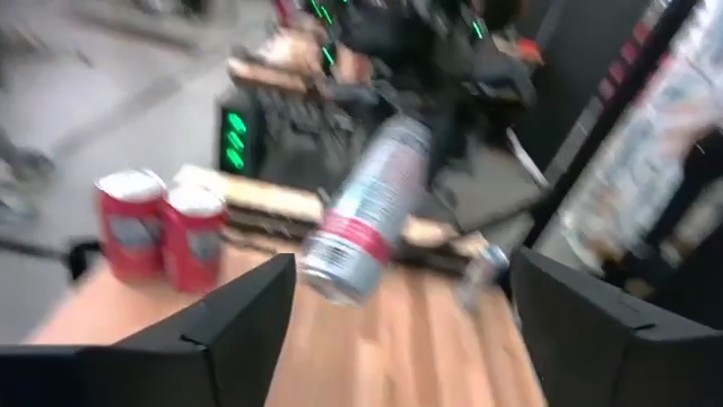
Could you estimate how far the point at (603,292) is from the camera?
[A] 2 in [B] 6 in [C] 3 in
[C] 3 in
What's the range from the camera to the point at (86,334)?
[A] 14 in [B] 7 in
[A] 14 in
How far into the scene is the point at (192,389), counting from the camera in inches? Roughly is fine.
2 in
What's the distance from my viewpoint to the point at (288,282)?
[A] 2 in [B] 4 in
[B] 4 in
Camera-to-point at (92,254) range?
[A] 11 in [B] 46 in [C] 23 in
[C] 23 in
